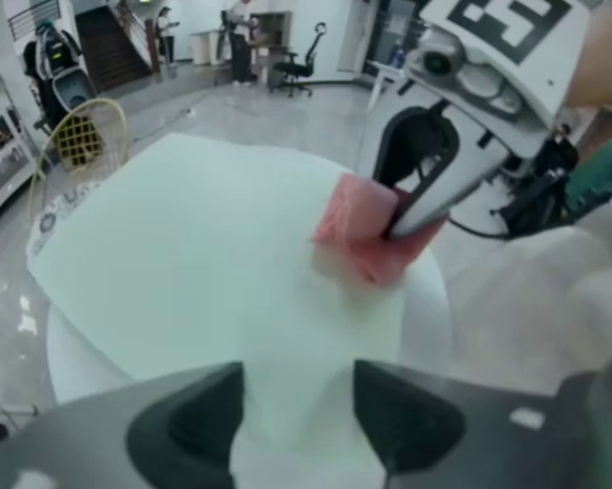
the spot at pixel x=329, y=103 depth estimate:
2604 mm
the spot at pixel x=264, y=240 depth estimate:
128 mm
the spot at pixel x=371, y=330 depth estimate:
109 mm
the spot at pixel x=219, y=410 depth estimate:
55 mm
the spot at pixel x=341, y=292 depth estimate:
118 mm
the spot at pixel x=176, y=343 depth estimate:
98 mm
